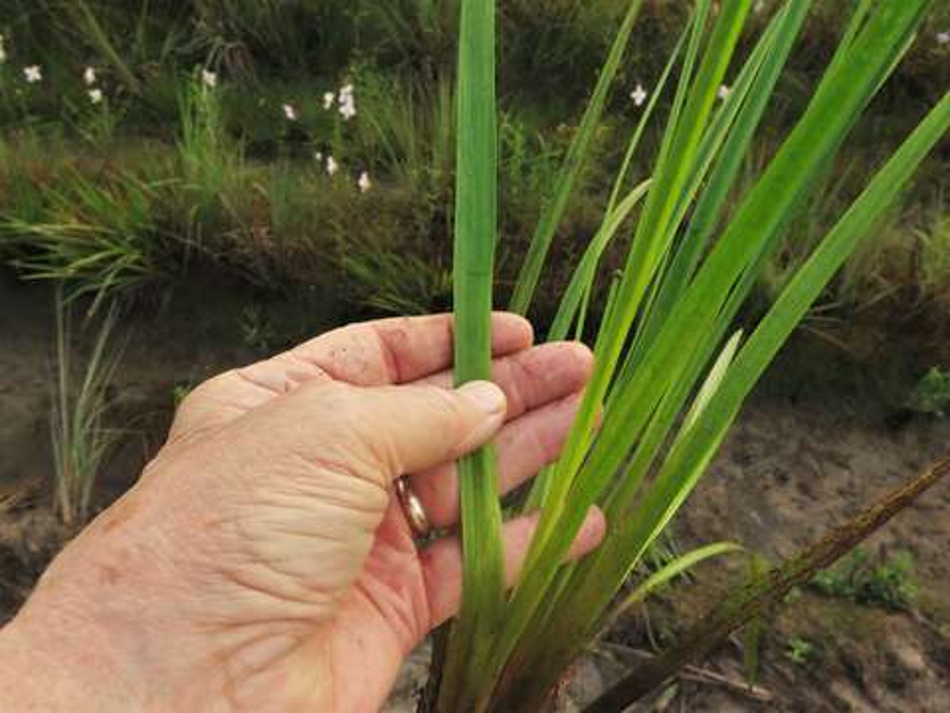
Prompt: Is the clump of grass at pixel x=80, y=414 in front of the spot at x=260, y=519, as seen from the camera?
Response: no

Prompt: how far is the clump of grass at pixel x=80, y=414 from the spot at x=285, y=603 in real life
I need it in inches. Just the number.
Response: 20

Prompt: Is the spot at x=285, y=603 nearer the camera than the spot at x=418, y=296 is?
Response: yes

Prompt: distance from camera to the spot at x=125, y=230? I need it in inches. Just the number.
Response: 55

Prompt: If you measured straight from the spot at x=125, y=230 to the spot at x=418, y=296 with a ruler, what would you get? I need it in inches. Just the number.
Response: 15

